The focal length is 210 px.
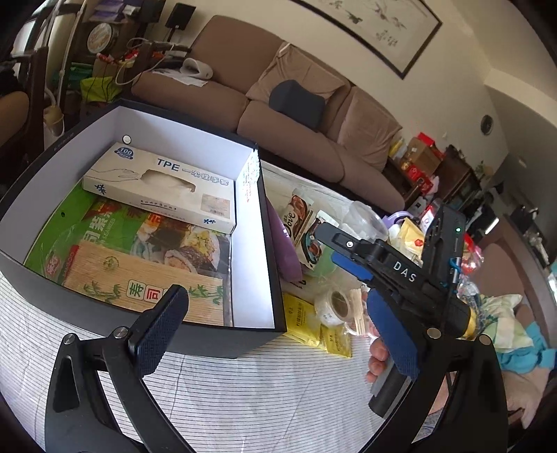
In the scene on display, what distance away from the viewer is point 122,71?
2.279ft

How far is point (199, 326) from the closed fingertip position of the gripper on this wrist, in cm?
5.8

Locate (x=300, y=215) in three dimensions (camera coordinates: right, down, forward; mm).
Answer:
(43, -16, 391)

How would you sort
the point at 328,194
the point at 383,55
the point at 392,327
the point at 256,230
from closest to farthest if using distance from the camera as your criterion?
the point at 392,327
the point at 256,230
the point at 328,194
the point at 383,55

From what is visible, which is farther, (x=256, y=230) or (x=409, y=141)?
(x=409, y=141)

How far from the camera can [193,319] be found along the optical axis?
0.697 ft

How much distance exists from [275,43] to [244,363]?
64.41 inches

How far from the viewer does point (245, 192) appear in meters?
0.339

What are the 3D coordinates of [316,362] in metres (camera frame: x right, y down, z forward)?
(0.057, 0.197, 0.259)

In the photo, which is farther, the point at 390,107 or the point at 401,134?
the point at 401,134

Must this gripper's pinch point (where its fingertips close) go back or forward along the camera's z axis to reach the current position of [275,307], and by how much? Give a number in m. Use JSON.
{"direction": "forward", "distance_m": 0.039}

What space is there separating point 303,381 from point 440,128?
8.969 feet

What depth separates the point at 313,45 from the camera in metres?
1.236

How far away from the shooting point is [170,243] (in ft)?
0.885

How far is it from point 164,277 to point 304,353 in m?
0.212

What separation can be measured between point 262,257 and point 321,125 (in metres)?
1.504

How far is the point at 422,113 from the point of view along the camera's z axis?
1.647 metres

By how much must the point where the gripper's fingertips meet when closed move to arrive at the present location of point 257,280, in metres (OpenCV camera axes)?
(-0.019, 0.022, 0.082)

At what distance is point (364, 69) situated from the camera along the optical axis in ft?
4.511

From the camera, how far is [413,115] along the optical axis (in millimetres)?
1664

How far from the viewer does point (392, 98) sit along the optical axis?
1556mm

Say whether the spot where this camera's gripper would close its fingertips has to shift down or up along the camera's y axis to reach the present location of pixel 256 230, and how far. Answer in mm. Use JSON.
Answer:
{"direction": "up", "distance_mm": 28}

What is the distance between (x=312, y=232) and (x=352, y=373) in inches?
9.86

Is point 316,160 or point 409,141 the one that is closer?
point 316,160

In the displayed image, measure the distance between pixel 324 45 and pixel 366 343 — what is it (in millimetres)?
1884

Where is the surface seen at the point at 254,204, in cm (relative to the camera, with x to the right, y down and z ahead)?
(-3.0, -2.8, 28.5)

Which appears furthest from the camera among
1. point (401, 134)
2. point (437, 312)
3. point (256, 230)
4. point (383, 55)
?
point (401, 134)
